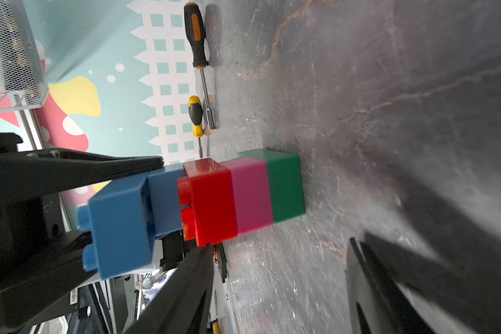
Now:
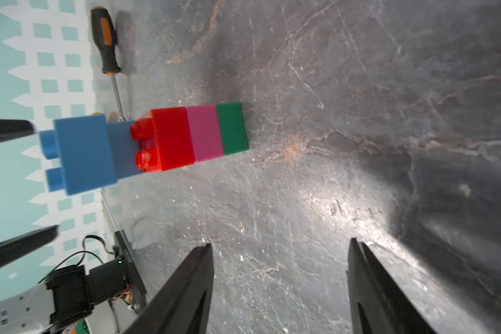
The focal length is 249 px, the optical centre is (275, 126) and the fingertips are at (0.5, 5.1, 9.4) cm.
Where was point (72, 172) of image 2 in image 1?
[104, 255]
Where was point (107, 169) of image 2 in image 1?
[137, 250]
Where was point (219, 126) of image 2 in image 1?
[270, 188]
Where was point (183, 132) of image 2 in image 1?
[225, 198]
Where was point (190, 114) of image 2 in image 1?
[234, 176]
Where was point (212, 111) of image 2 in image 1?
[261, 170]
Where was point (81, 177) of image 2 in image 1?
[112, 260]
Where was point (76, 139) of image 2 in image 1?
[109, 218]
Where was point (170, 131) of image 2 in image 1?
[210, 199]
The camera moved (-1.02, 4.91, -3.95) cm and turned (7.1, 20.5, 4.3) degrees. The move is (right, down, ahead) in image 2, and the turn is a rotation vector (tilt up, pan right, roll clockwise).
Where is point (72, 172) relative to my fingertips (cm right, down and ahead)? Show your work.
Match in image 1: (104, 255)
Lens distortion: small
Without the rotation = (104, 255) rotated by (-7.1, -20.5, -4.3) degrees = (-95, 395)
Shift in y = 395 − 172 = 223 px
Pixels from centre = 395 − 126 = 269 px
Depth = (focal length × move down − pixels from centre × move ahead) / shift = (249 × 4.91 − 269 × (-3.95)) / 223 = (1222.59 − (-1062.55)) / 223 = 2285.14 / 223 = 10.2 cm
Right of the camera = (x − centre x) × depth / focal length = (72 − 275) × 10.2 / 249 = -8.3 cm
Down from the camera = (y − centre y) × depth / focal length = (172 − 126) × 10.2 / 249 = 1.9 cm
Offset = (right, down, depth) − fingertips = (-8.3, 1.9, 10.2) − (0.5, 5.1, 9.4) = (-8.8, -3.2, 0.8) cm
Between the fingers? no
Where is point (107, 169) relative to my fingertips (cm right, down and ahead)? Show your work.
Match in image 1: (137, 250)
Lens distortion: small
Without the rotation = (137, 250) rotated by (-7.1, -20.5, -4.3) degrees = (-23, 366)
Shift in y = 366 − 169 = 197 px
Pixels from centre = 366 − 126 = 240 px
Depth = (focal length × move down − pixels from centre × move ahead) / shift = (249 × 4.91 − 240 × (-3.95)) / 197 = (1222.59 − (-948)) / 197 = 2170.59 / 197 = 11.0 cm
Right of the camera = (x − centre x) × depth / focal length = (107 − 275) × 11.0 / 249 = -7.4 cm
Down from the camera = (y − centre y) × depth / focal length = (169 − 126) × 11.0 / 249 = 1.9 cm
Offset = (right, down, depth) − fingertips = (-7.4, 1.9, 11.0) − (0.5, 5.1, 9.4) = (-7.9, -3.2, 1.6) cm
Between the fingers? no
